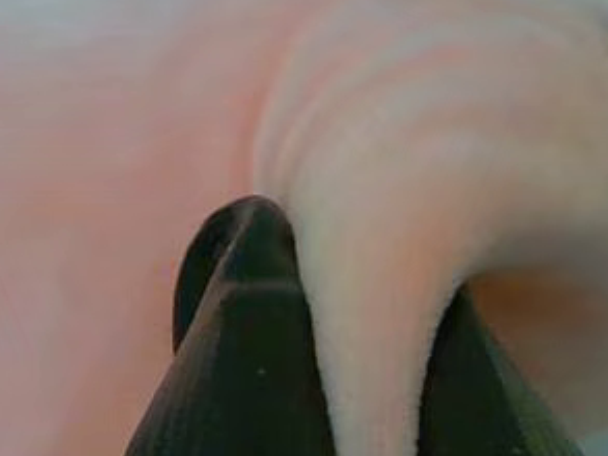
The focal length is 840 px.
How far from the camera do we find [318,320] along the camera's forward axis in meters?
0.067

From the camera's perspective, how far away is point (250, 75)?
0.126 m

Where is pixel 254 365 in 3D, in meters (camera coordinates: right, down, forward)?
(-0.004, 0.010, 0.063)

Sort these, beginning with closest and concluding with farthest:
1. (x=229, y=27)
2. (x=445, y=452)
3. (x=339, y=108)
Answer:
(x=445, y=452)
(x=339, y=108)
(x=229, y=27)

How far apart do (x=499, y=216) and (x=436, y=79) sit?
0.021 m

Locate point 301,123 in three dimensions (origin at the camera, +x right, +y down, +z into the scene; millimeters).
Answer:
(0, -12, 97)

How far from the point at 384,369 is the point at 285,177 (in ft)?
0.097

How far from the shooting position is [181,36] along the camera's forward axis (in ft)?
0.455

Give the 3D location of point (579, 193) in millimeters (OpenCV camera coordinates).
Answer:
(28, -4, 89)

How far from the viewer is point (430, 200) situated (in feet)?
0.242

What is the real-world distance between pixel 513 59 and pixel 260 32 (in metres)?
0.044

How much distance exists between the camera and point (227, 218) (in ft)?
0.281

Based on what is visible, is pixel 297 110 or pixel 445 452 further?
pixel 297 110

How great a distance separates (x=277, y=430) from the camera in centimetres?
5.8

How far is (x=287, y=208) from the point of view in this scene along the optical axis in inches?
3.21

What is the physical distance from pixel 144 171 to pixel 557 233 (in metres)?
0.064

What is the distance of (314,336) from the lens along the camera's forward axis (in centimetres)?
6.6

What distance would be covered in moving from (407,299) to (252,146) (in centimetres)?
4.9

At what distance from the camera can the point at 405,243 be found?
71 mm

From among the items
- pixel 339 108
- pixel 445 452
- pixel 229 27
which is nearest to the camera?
pixel 445 452

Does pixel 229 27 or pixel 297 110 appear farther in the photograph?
pixel 229 27
